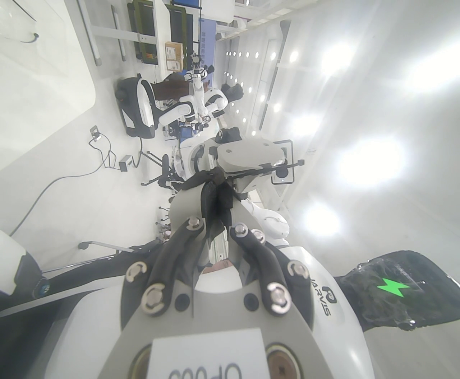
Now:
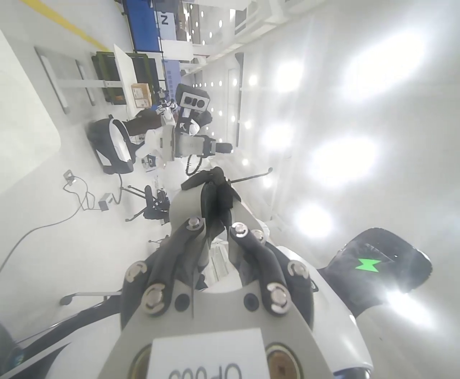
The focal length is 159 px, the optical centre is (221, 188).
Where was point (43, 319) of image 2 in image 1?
[64, 258]
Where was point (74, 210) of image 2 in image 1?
[96, 166]
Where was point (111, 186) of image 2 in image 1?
[132, 149]
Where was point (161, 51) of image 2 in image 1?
[200, 7]
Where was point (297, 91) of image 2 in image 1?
[342, 77]
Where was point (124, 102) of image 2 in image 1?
[155, 62]
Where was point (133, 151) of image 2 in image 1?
[156, 117]
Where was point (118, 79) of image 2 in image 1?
[152, 33]
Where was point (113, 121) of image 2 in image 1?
[142, 81]
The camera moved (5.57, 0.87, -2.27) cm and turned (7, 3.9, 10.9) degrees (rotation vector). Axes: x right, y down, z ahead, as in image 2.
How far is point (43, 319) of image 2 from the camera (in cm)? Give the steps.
Same point in image 1: (64, 258)
Lens distortion: small
With the camera's turn undone = (64, 258) rotated by (-7, -3.9, -10.9) degrees = (48, 324)
Parallax in x = 48 - 43 = 5 px, too small to triangulate
Depth by eye ~ 104.6 cm
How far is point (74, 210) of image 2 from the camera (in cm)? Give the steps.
Same point in image 1: (96, 166)
Lens distortion: small
With the camera's turn undone = (96, 166) rotated by (-7, -3.9, -10.9) degrees = (77, 211)
Parallax in x = 77 - 74 = 3 px, too small to triangulate
Depth by eye ~ 150.7 cm
